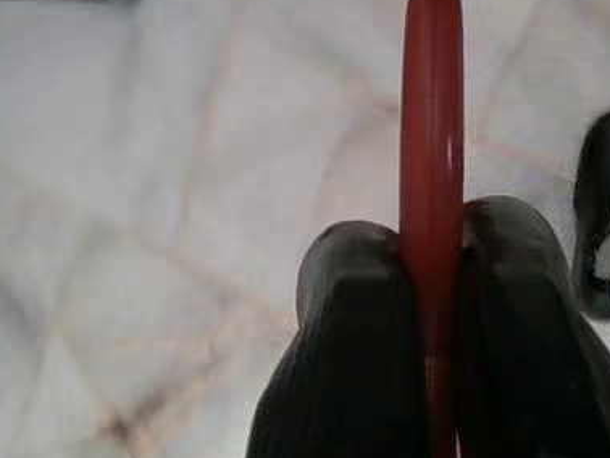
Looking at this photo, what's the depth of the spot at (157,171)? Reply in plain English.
The depth of the spot at (157,171) is 0.691 meters.
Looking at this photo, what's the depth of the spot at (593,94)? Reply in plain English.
The depth of the spot at (593,94) is 0.552 meters.
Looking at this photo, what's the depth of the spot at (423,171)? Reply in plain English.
The depth of the spot at (423,171) is 0.082 meters.
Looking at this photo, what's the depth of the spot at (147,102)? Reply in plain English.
The depth of the spot at (147,102) is 0.687 meters.
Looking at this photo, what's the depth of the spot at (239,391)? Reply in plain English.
The depth of the spot at (239,391) is 0.694 meters.
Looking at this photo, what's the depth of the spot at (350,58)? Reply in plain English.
The depth of the spot at (350,58) is 0.611 meters.
